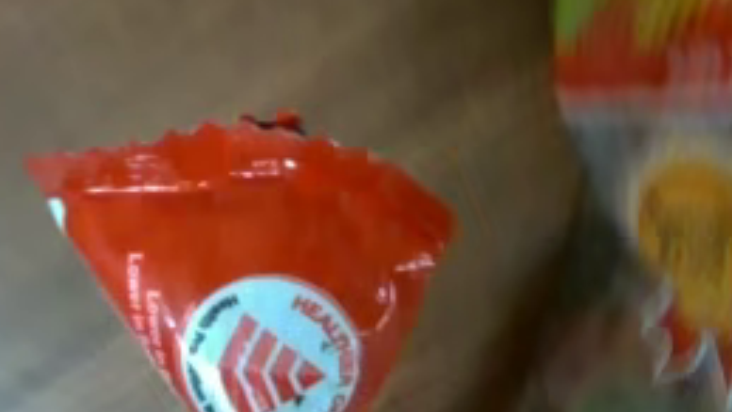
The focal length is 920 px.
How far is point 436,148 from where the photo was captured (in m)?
0.149

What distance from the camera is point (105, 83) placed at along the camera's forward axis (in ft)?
0.480

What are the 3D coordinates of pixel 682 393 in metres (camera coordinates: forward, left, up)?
(0.124, -0.041, -0.024)

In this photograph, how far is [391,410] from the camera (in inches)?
5.94

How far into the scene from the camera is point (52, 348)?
0.148 meters

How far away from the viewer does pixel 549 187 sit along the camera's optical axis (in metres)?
0.150

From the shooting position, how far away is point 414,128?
14.8 centimetres

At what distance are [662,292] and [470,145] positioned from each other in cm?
3.9

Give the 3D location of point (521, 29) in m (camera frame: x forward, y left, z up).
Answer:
(0.148, -0.024, 0.028)

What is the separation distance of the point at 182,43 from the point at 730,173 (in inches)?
3.26

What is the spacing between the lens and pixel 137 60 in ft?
0.480

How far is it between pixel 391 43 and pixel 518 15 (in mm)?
20

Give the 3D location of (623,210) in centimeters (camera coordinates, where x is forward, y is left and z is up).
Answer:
(12.5, -3.3, -0.1)

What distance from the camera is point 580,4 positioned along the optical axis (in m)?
0.119

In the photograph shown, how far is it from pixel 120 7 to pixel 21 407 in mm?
69

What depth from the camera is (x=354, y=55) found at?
0.484 ft
